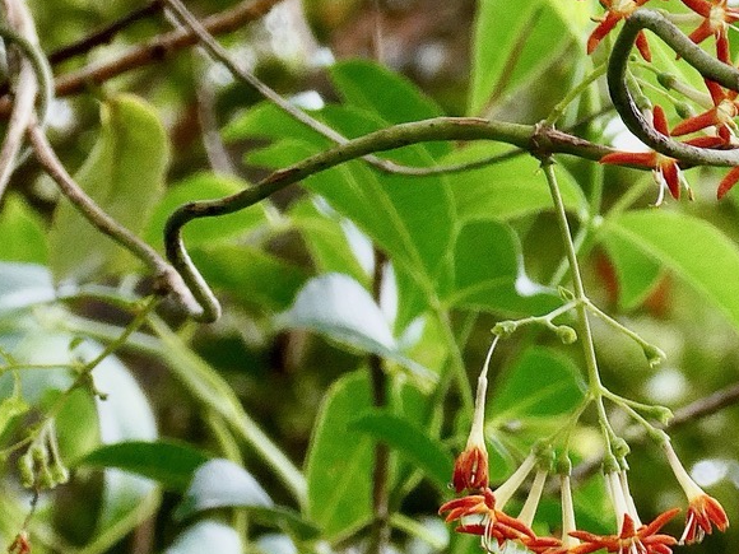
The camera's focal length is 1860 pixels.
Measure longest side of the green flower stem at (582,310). 45 mm.
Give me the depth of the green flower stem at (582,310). 277 mm.
